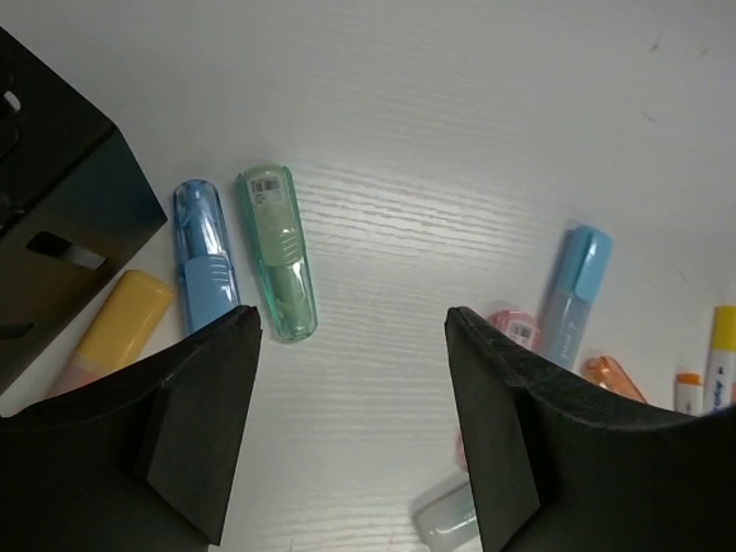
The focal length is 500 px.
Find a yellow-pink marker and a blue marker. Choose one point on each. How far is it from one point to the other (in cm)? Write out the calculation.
Yellow-pink marker: pixel (120, 332), depth ≈ 20.4 cm
Blue marker: pixel (204, 255), depth ≈ 22.2 cm
Difference in the image plane ≈ 4.3 cm
Depth difference = 22.2 - 20.4 = 1.8 cm
Straight-line distance = sqrt(difference in the image plane^2 + depth difference^2) = sqrt(4.3^2 + 1.8^2) = 4.7 cm
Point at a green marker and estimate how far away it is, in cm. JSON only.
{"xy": [279, 248], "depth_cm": 23.4}
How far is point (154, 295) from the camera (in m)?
0.211
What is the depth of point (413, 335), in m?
0.258
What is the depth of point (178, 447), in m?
0.088
